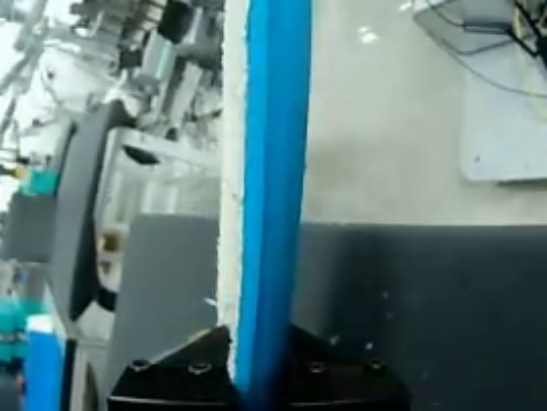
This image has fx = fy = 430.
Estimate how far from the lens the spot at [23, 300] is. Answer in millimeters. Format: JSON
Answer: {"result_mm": 1877}
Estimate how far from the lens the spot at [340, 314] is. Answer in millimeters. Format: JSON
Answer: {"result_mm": 268}
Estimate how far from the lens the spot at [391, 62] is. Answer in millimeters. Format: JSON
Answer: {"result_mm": 1310}
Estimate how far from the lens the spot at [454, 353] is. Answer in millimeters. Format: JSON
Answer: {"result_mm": 195}
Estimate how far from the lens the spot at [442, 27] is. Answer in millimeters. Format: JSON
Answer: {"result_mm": 861}
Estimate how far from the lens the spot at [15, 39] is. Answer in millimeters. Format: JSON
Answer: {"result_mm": 1640}
